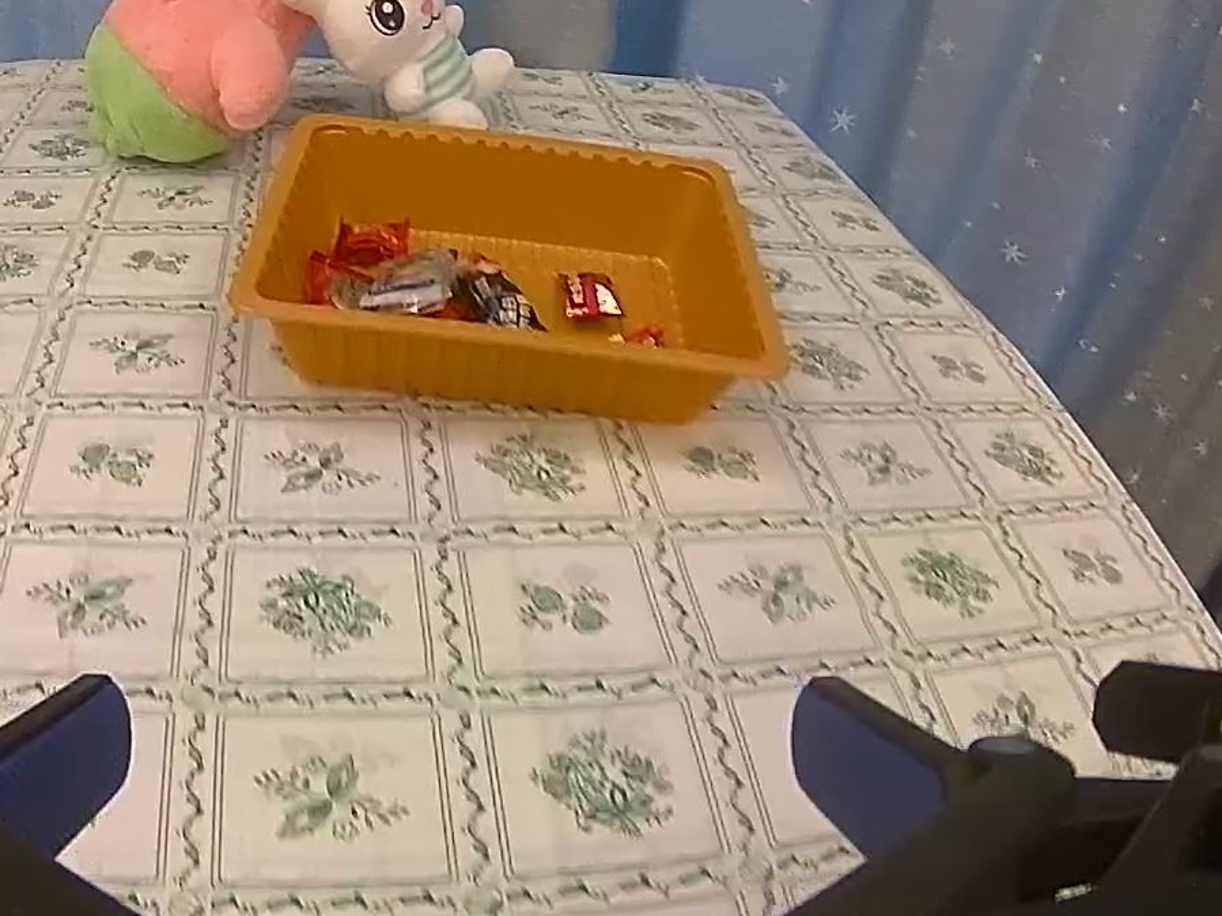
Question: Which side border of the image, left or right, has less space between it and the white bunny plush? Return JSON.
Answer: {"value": "left"}

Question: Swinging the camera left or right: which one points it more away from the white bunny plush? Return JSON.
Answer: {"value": "right"}

